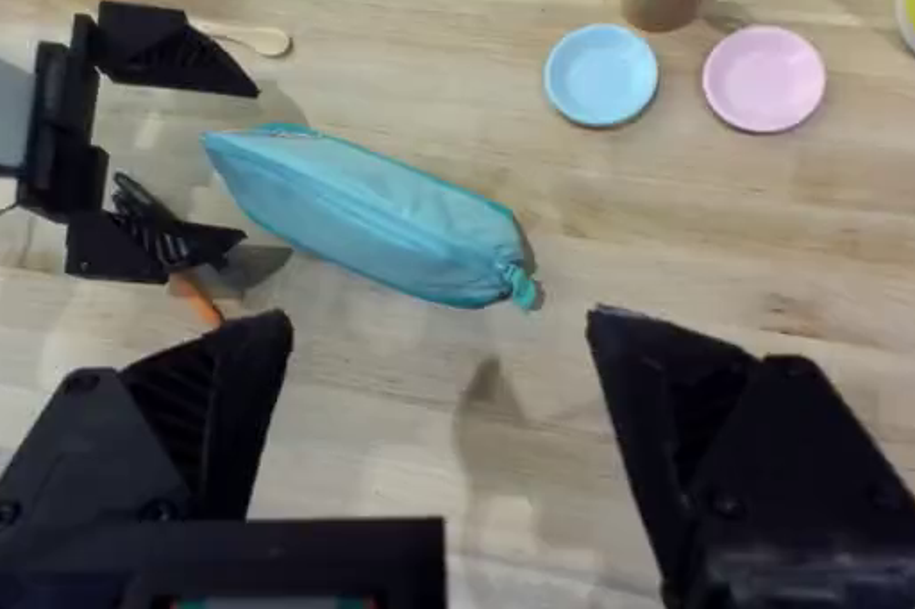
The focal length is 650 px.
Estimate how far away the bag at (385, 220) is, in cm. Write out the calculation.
Actual size ≈ 22.8 cm
Opposite edges: (205, 144), (532, 282)
Apparent size = √((532 - 205)² + (282 - 144)²) = 355 px
Depth = focal length · actual size / apparent size = 650 · 22.8 / 355 = 41.7 cm
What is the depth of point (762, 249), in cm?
44.1
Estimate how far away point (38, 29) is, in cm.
58.2
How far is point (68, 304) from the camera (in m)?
0.520
